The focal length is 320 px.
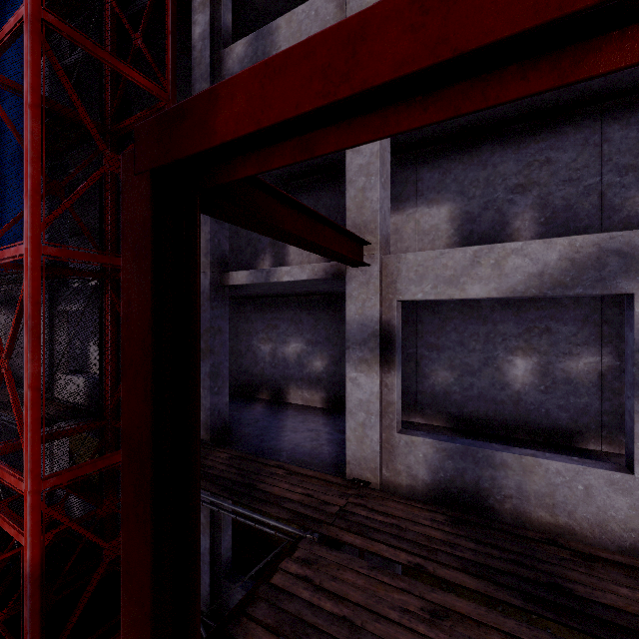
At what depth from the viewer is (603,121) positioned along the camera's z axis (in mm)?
7074

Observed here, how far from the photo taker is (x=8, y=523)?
5707mm

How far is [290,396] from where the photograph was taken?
11188 mm

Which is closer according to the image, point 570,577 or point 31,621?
point 570,577

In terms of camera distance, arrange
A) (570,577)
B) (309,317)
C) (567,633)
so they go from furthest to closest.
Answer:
(309,317) → (567,633) → (570,577)

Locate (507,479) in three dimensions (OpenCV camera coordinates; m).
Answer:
(2.66, 2.27, 4.52)

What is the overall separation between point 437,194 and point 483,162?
128cm

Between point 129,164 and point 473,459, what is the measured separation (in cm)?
539

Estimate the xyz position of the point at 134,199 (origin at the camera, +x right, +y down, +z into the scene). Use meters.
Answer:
(-1.19, -0.77, 2.05)

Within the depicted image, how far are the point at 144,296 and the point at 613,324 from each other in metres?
9.04

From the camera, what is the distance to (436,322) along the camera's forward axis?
28.8ft

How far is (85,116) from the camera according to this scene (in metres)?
6.02

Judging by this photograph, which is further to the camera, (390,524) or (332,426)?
(332,426)

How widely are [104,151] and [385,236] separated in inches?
227

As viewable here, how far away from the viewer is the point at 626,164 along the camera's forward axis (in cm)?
689

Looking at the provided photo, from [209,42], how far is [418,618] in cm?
1054

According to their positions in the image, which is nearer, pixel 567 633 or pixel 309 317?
pixel 567 633

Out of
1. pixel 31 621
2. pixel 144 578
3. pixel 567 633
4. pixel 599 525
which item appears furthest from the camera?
pixel 567 633

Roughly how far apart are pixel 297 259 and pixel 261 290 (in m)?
2.90

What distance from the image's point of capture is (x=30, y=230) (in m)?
5.27

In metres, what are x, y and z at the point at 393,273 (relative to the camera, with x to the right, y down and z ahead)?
(1.24, -0.77, 5.32)

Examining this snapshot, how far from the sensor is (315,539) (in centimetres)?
392

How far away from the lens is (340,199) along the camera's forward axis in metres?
10.2
